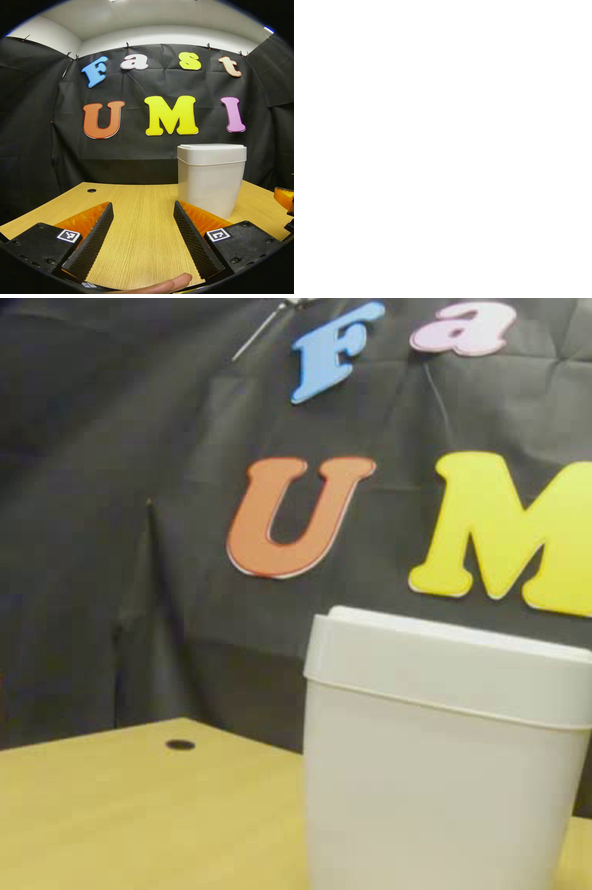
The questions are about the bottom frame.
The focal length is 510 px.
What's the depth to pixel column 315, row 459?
41.8 inches
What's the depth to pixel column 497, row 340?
36.5 inches
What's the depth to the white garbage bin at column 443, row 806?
10.7 inches
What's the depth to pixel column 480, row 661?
10.7 inches
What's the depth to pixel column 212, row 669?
41.9 inches
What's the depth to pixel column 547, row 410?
31.9 inches
